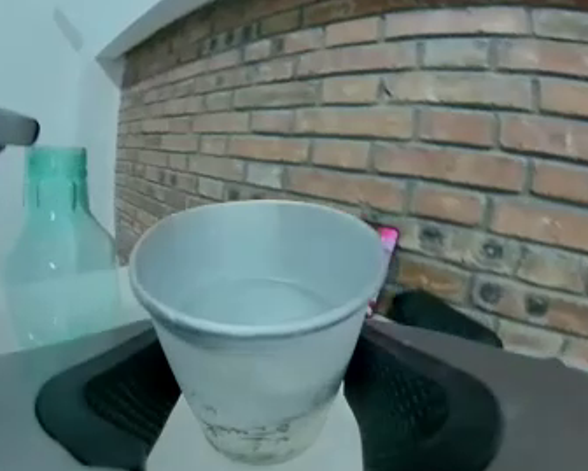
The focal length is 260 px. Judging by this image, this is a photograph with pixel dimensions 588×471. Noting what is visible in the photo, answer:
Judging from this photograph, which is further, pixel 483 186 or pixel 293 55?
pixel 293 55

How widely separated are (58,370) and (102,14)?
1.512 metres

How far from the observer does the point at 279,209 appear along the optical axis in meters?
0.098

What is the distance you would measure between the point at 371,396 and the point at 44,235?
27.3cm

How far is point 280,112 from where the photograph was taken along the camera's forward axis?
52.0cm

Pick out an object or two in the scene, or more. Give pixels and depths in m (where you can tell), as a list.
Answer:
- white tapered disposable cup (258, 307)
- translucent green bottle-shaped container (58, 247): 0.188 m

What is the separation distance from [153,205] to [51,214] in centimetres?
77.8

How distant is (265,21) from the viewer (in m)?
0.496

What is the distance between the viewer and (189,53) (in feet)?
2.172

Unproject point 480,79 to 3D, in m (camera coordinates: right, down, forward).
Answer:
(0.292, -0.221, 0.319)

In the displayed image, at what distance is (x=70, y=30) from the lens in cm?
73.7

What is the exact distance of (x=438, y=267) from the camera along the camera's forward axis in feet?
1.342

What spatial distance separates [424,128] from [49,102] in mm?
1499

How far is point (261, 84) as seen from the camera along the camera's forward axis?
1.758ft

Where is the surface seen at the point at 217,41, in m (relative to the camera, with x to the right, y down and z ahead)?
(-0.205, -0.539, 0.588)

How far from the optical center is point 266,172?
0.566 metres

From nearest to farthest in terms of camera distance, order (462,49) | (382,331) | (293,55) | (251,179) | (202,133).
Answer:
(382,331)
(462,49)
(293,55)
(251,179)
(202,133)

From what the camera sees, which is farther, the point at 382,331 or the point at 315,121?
the point at 315,121
